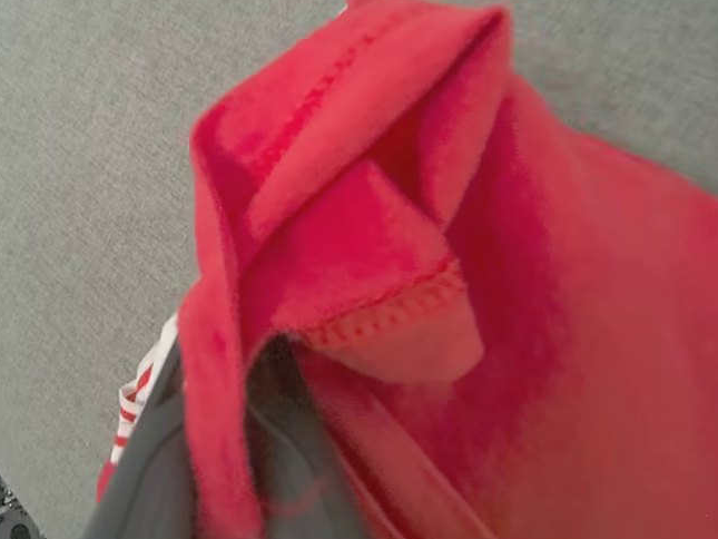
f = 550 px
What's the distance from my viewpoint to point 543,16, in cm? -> The camera is 18.1 centimetres from point 543,16.
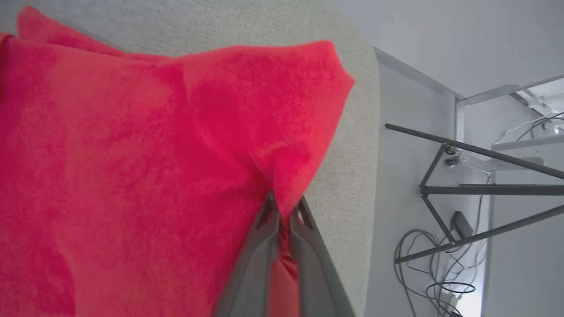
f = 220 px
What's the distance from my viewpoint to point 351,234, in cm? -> The camera is 23.6 centimetres from point 351,234.
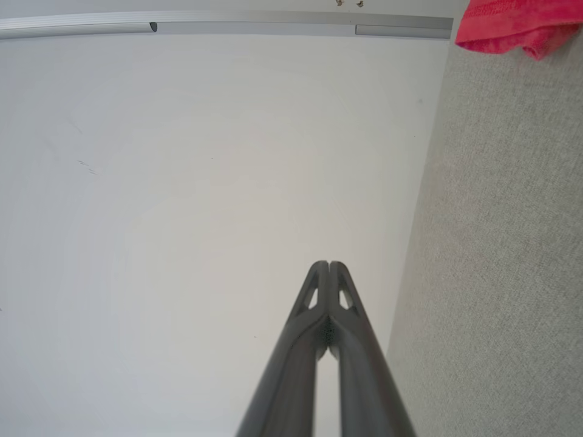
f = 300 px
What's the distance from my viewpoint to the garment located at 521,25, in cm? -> The camera is 13.6 centimetres from the garment located at 521,25.
